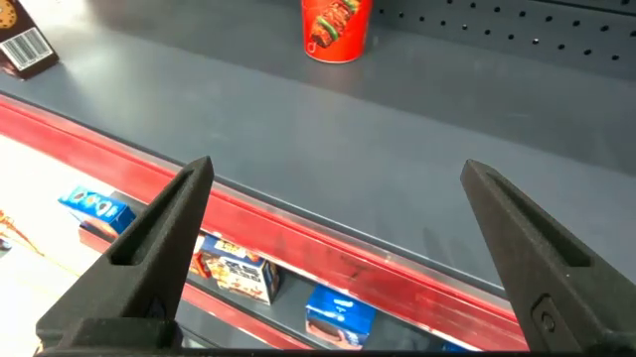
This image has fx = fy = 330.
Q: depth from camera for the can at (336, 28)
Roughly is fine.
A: Depth: 0.32 meters.
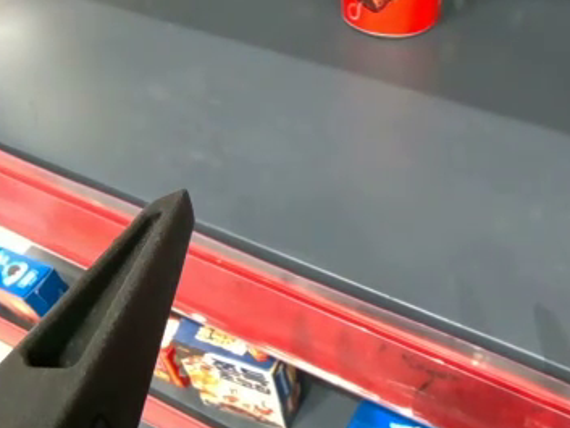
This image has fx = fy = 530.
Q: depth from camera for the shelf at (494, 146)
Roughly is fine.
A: Depth: 0.27 meters.
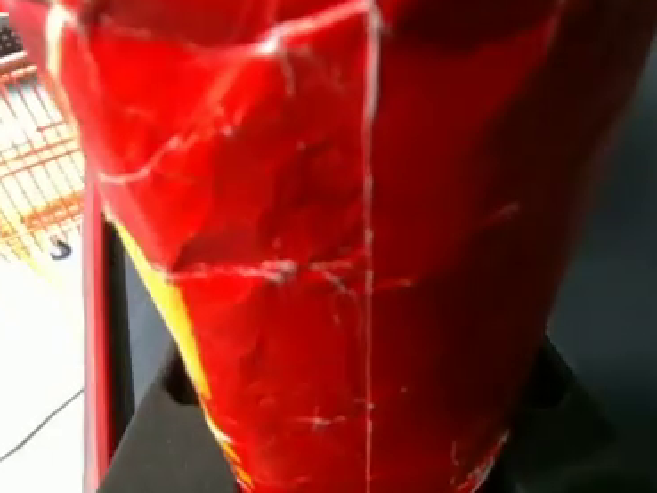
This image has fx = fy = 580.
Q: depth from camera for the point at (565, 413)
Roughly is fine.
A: Depth: 0.08 meters.
